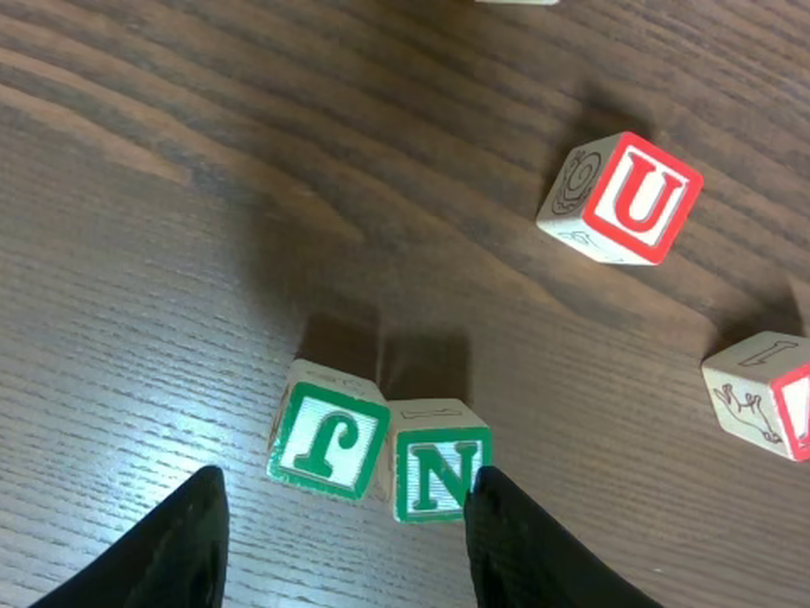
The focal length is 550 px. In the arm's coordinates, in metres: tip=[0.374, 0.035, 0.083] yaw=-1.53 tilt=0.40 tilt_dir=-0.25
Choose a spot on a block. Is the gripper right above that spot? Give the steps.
Block: pixel (795, 392)
Spot straight below the gripper: (312, 407)
Gap right in the image ≈ 0.153 m
Gap up in the image ≈ 0.002 m
Image right, in the arm's axes = (cos(yaw), sin(yaw)) = (cos(-1.53), sin(-1.53)) = (0.041, -0.999)
Image up, in the arm's axes = (-sin(yaw), cos(yaw)) = (0.999, 0.041)
Move = gap right × image right + gap up × image up = 0.153 × (0.041, -0.999) + 0.002 × (0.999, 0.041) = (0.008, -0.153) m
Target = tip + move = (0.374, 0.035) + (0.008, -0.153) = (0.382, -0.118) m
Length of the move = √(0.008² + (-0.153)²) = 0.153 m
Lined up (within 0.02 m)? 0.153 ≥ 0.02, so no
